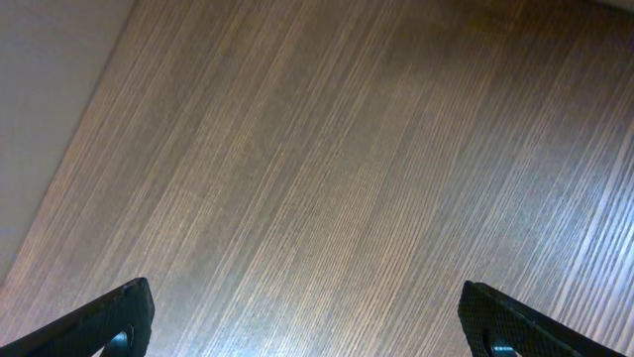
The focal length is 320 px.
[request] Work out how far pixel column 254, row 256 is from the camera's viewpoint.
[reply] 12in
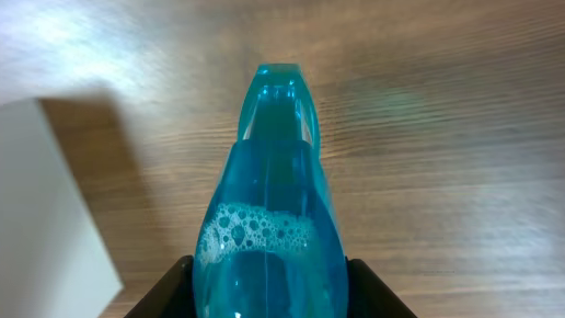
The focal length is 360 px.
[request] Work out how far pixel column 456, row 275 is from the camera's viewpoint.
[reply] 11in
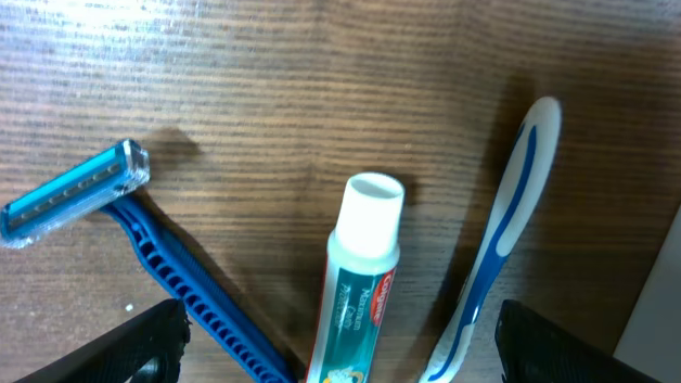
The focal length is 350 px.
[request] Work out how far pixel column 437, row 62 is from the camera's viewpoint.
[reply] 4in
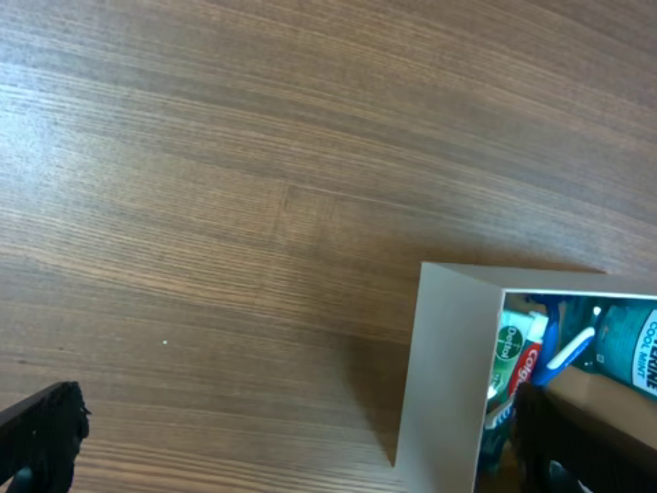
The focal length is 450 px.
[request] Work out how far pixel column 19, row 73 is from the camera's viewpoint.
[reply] 11in
